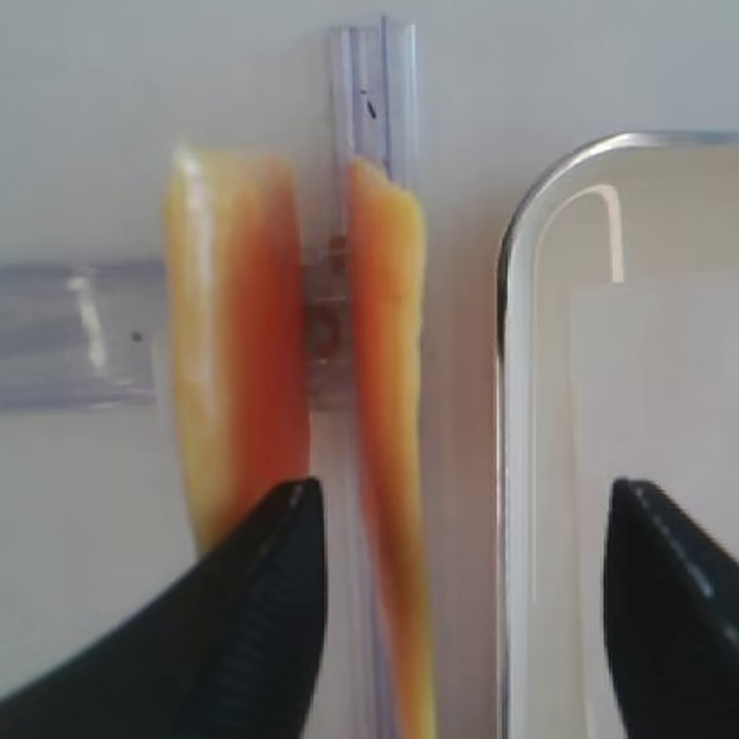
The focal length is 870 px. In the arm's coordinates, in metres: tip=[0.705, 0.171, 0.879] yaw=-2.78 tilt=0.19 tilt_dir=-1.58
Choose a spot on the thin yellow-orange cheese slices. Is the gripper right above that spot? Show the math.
Thin yellow-orange cheese slices: pixel (389, 458)
Spot straight below the gripper: (435, 356)
Gap right in the picture: about -0.011 m
Gap up in the picture: about 0.008 m, ignoring height (the point only appears below the landing spot because of the viewpoint)
Picture right, in the arm's axes = (cos(yaw), sin(yaw)) = (cos(-2.78), sin(-2.78)) = (-0.935, -0.354)
Picture up, in the arm's axes = (-sin(yaw), cos(yaw)) = (0.354, -0.935)
Move = gap right * picture right + gap up * picture up = -0.011 * (-0.935, -0.354) + 0.008 * (0.354, -0.935) = (0.013, -0.004) m
Goal = tip + move = (0.705, 0.171) + (0.013, -0.004) = (0.718, 0.167) m
Length of the move = sqrt(0.013^2 + (-0.004)^2) = 0.014 m
Lined up (within 0.02 m)? 0.014 < 0.02, so yes
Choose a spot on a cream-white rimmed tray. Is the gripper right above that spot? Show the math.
Cream-white rimmed tray: pixel (504, 458)
Spot straight below the gripper: (435, 356)
Gap right in the picture: about 0.017 m
Gap up in the picture: about -0.027 m
Picture right, in the arm's axes = (cos(yaw), sin(yaw)) = (cos(-2.78), sin(-2.78)) = (-0.935, -0.354)
Picture up, in the arm's axes = (-sin(yaw), cos(yaw)) = (0.354, -0.935)
Move = gap right * picture right + gap up * picture up = 0.017 * (-0.935, -0.354) + (-0.027) * (0.354, -0.935) = (-0.025, 0.019) m
Goal = tip + move = (0.705, 0.171) + (-0.025, 0.019) = (0.680, 0.190) m
Length of the move = sqrt((-0.025)^2 + 0.019^2) = 0.031 m
Lined up (within 0.02 m)? 0.031 >= 0.02, so no
